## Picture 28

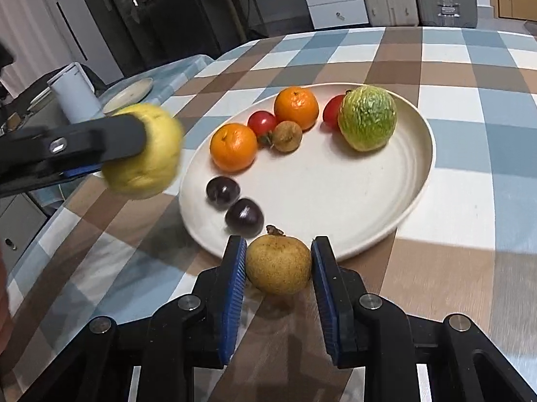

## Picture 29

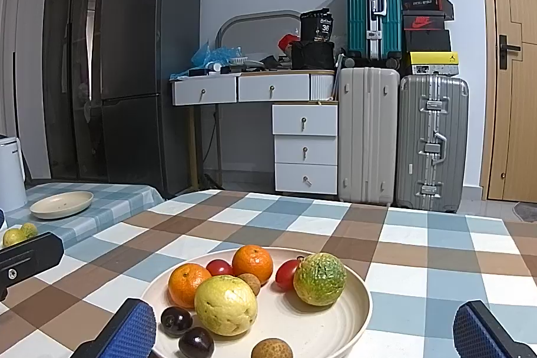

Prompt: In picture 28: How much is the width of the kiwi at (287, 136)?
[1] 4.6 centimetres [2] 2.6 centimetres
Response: 2

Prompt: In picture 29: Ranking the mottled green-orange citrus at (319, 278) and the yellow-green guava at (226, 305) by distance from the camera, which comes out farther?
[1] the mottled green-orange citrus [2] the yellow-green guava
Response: 1

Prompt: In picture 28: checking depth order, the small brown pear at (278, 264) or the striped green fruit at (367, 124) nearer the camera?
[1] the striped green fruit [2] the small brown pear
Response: 2

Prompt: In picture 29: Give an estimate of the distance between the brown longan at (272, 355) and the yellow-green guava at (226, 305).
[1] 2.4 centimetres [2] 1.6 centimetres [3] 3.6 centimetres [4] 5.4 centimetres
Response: 4

